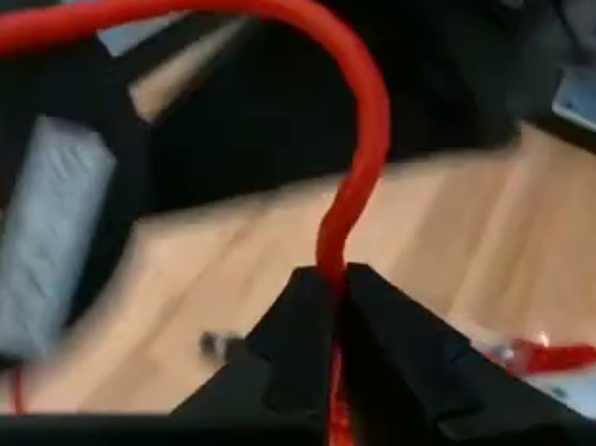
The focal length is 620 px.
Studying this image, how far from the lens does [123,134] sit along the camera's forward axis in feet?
0.300

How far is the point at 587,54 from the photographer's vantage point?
105 millimetres

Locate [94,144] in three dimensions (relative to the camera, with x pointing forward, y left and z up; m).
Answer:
(0.090, 0.030, 0.012)

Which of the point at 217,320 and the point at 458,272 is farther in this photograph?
the point at 458,272

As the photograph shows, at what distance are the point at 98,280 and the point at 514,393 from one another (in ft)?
0.196

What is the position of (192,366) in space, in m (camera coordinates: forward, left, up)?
(0.315, 0.054, -0.072)

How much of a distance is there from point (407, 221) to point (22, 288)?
34.6 cm

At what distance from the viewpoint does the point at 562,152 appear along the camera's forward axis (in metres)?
0.500

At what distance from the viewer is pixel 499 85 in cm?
10.2

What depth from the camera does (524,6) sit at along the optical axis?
0.097 m

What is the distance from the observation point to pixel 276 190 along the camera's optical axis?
117 millimetres

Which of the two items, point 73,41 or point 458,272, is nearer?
point 73,41

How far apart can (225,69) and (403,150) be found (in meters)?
0.035

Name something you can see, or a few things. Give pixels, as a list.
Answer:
- thin red cord [221,4]

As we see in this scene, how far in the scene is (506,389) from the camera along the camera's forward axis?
0.213ft

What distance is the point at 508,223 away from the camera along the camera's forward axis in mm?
431

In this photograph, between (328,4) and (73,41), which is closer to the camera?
(73,41)

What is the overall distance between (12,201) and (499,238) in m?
0.378
